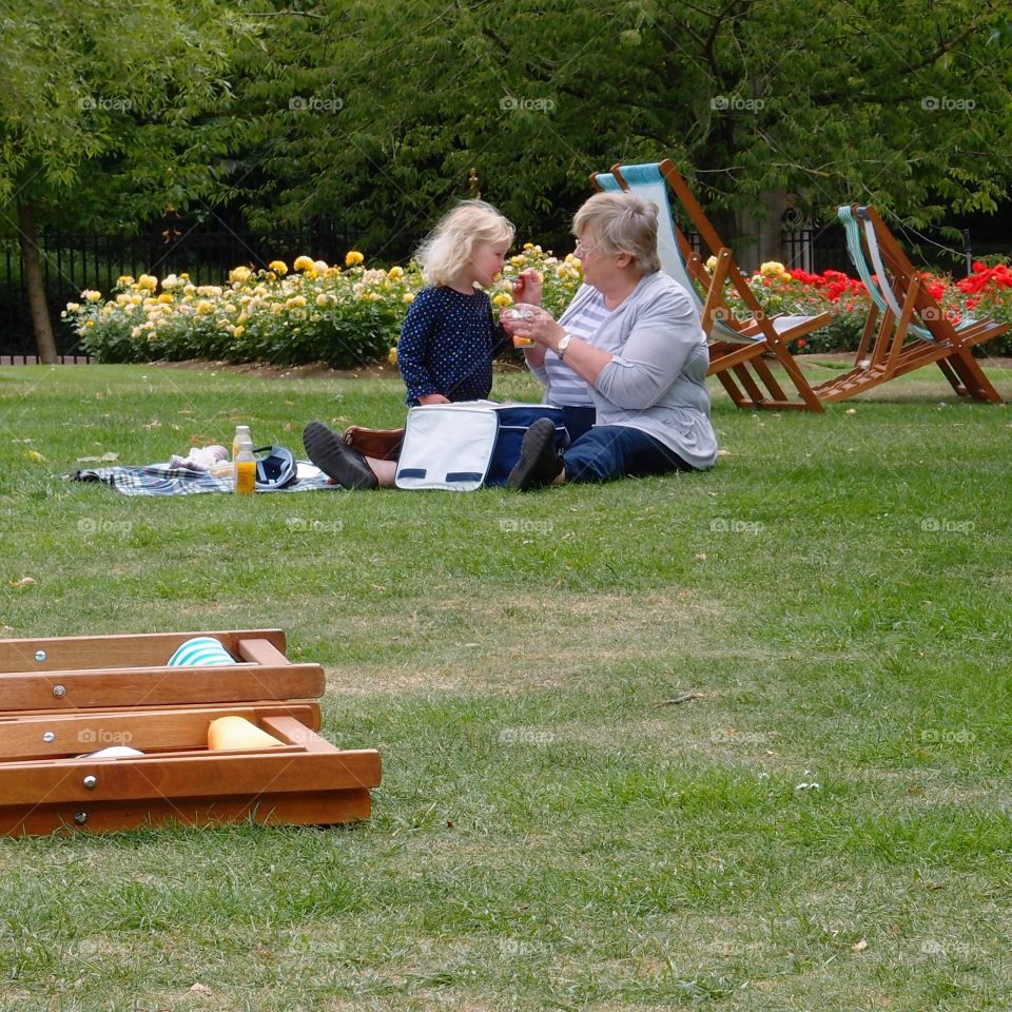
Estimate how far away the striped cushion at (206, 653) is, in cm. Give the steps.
Opposite edges: (167, 664), (236, 661)
Physical size ~ 16.5 cm
Size in pixels = sqrt((236 - 167)**2 + (664 - 661)**2) = 69 px
Focal length ~ 3160 px
Depth = focal length * physical size / size in pixels = 3160 * 16.5 / 69 = 755.7 cm
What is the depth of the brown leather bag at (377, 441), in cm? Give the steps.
Opposite edges: (343, 437), (402, 441)
Physical size ~ 27.3 cm
Size in pixels = sqrt((402 - 343)**2 + (441 - 437)**2) = 59 px
Depth = focal length * physical size / size in pixels = 3160 * 27.3 / 59 = 1462.2 cm
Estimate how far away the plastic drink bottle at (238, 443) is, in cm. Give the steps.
Opposite edges: (241, 425), (235, 462)
Physical size ~ 16.3 cm
Size in pixels = sqrt((241 - 235)**2 + (462 - 425)**2) = 37 px
Depth = focal length * physical size / size in pixels = 3160 * 16.3 / 37 = 1392.1 cm
